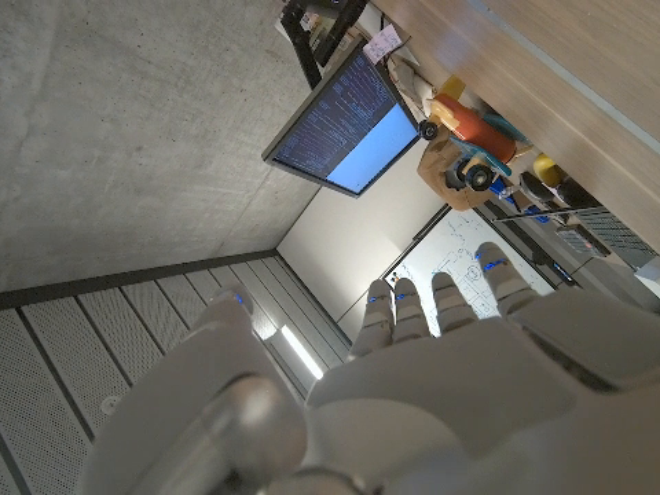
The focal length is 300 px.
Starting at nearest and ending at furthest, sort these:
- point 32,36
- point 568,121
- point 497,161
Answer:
1. point 568,121
2. point 497,161
3. point 32,36

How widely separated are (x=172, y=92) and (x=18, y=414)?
1.18 metres

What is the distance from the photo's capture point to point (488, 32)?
1.307ft

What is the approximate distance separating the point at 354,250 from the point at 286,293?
0.66 metres

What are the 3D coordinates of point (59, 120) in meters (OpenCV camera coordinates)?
(-0.864, -0.371, 1.017)

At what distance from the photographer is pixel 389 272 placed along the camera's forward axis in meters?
2.26

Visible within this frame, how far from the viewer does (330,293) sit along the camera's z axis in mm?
2710

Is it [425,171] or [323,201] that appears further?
[323,201]

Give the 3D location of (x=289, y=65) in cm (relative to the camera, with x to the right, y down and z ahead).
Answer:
(-19.8, -82.2, 155.1)

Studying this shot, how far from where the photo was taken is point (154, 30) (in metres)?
1.04

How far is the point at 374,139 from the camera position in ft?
3.54

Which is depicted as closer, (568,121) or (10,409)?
(568,121)

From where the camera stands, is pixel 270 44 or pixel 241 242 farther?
pixel 241 242

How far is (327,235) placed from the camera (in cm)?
271.3

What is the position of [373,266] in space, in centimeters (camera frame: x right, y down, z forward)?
(36.4, 14.8, 253.0)

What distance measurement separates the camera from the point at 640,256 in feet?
2.19

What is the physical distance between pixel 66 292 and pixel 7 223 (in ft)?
1.42

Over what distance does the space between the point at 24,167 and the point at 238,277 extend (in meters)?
1.39

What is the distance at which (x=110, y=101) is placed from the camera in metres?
1.09

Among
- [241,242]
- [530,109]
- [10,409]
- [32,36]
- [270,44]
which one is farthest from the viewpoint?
[241,242]

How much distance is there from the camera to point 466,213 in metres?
2.01

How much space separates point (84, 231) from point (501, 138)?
1609mm

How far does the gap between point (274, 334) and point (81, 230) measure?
1.17 m
